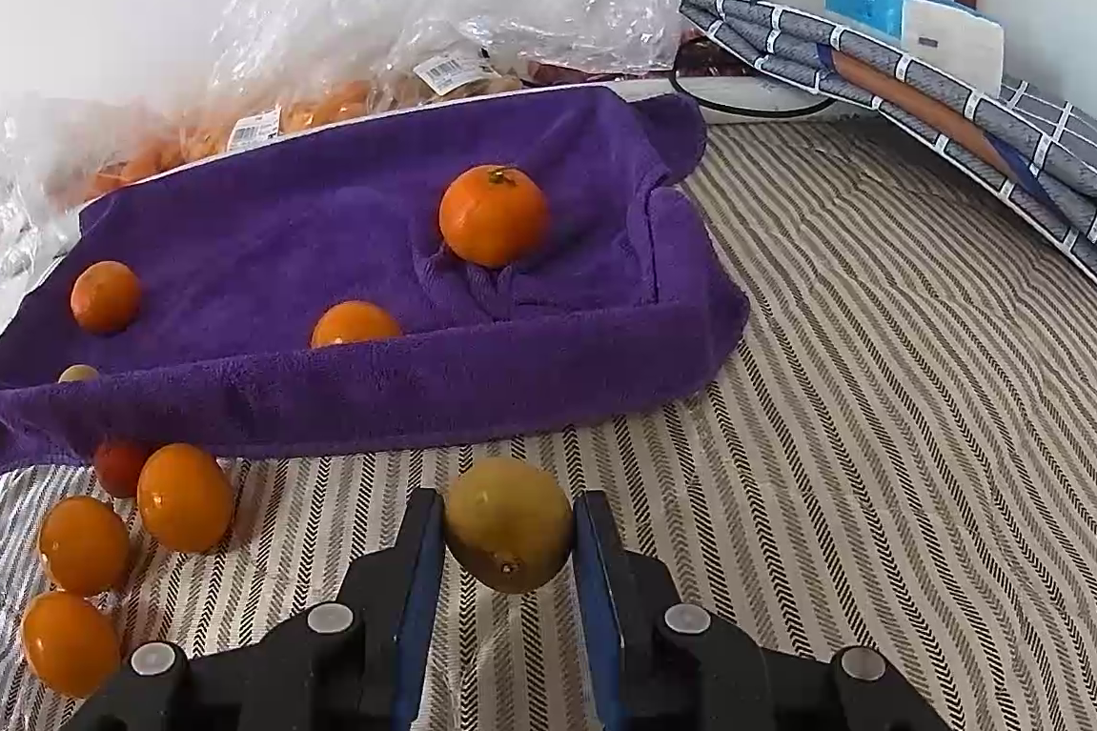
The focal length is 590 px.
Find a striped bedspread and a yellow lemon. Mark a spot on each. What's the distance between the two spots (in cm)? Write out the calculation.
Striped bedspread: at (924, 473), depth ≈ 14.0 cm
Yellow lemon: at (509, 535), depth ≈ 10.6 cm
Difference across the image ≈ 12.3 cm
Depth difference = 14.0 - 10.6 = 3.4 cm
Distance = √(difference across the image² + depth difference²) = √(12.3² + 3.4²) = 12.8 cm
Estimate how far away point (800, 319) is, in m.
0.195
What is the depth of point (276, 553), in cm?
16.0
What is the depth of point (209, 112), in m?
0.426
